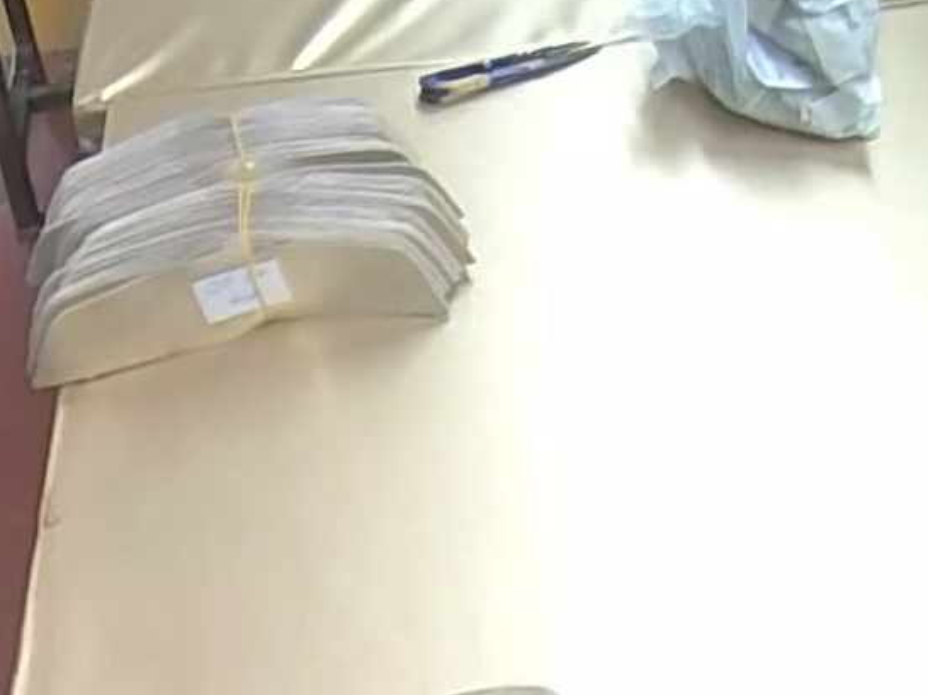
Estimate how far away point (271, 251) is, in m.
0.47
